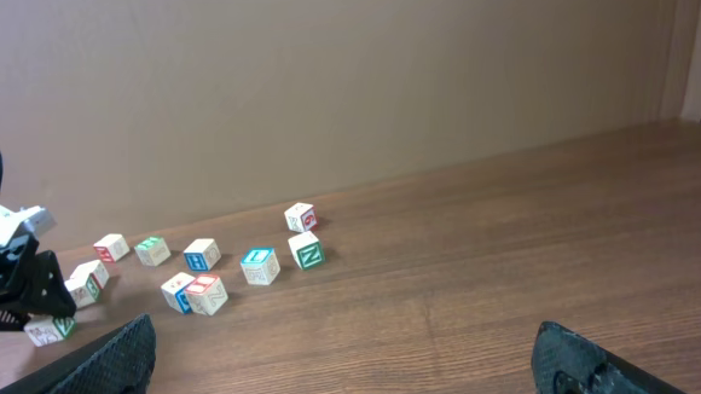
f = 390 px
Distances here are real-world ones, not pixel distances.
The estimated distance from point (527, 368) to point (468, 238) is 18 cm.
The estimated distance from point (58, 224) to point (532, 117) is 80 cm.
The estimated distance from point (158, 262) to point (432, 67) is 48 cm.
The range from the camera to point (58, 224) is 65 cm.
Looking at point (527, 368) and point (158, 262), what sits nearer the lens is point (527, 368).
